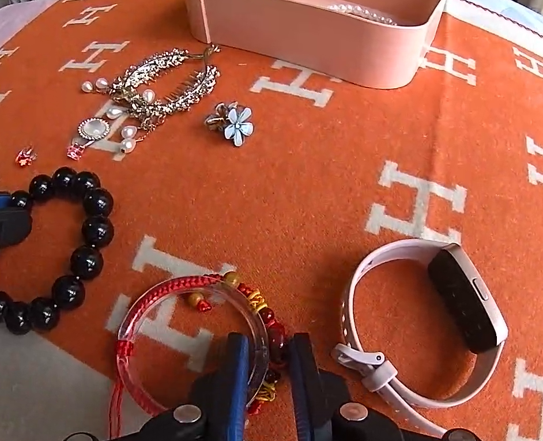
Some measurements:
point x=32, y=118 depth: 20.9 cm
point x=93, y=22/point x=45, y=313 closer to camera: Point x=45, y=313
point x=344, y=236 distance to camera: 15.1 cm
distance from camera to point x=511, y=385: 11.2 cm
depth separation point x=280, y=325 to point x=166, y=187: 4.1 cm
